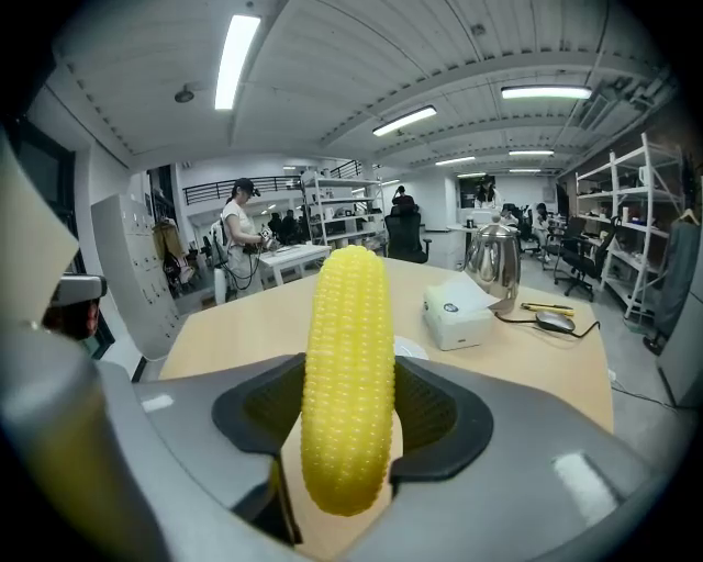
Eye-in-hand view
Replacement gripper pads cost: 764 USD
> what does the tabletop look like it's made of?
It looks like light wood or a wood-effect laminate.
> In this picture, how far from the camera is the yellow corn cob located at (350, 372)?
It's roughly 7.9 cm from the lens.
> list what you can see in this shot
A corn cob in the gripper, a tissue box, a shiny metal pot, a mouse, a desk, office chairs, shelving, lockers and a few people.
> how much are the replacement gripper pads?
764 USD
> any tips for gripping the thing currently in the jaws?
Grip gently, don't crush it.
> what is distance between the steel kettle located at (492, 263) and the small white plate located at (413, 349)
That's roughly 26.3 cm.
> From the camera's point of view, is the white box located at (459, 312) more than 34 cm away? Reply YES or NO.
NO
